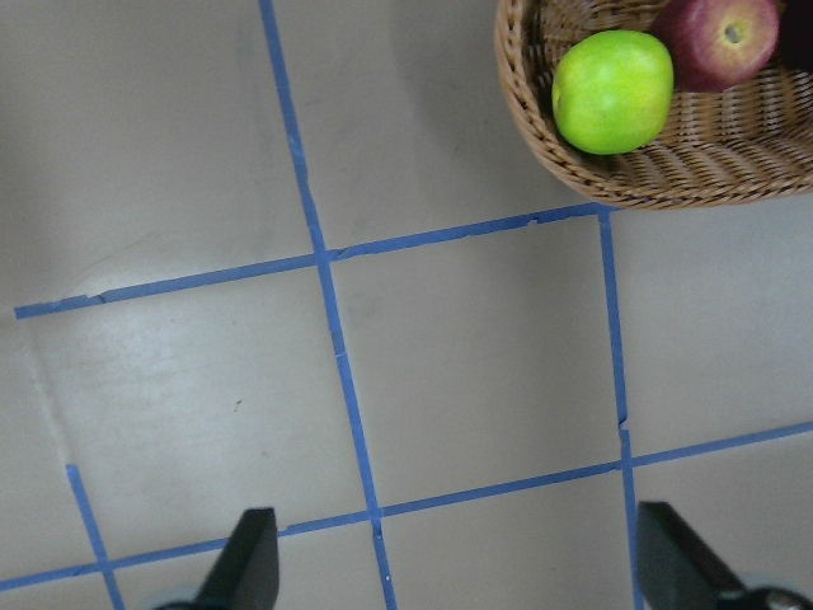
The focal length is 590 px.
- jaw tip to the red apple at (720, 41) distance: 39 centimeters
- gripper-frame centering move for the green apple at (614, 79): 12 centimeters right and 18 centimeters up
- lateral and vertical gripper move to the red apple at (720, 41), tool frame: 20 centimeters right and 21 centimeters up
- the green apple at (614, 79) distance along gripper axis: 25 centimeters
